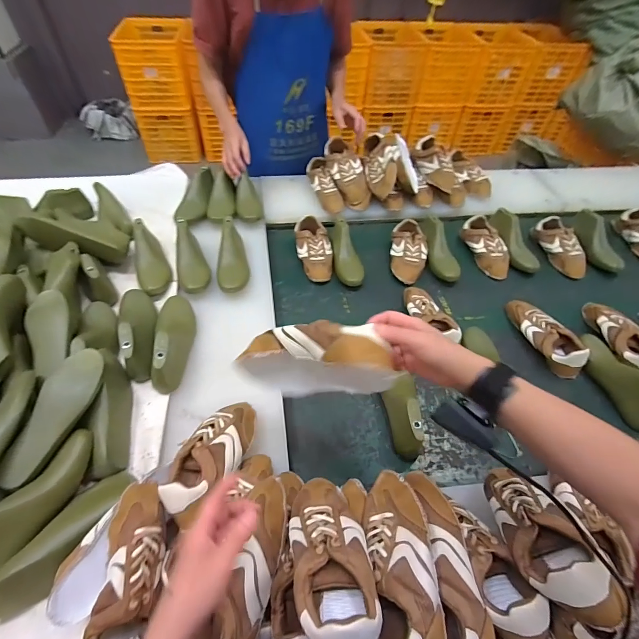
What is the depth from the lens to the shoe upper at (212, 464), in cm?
55.5
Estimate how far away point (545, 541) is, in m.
0.403
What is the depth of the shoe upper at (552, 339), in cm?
83.9
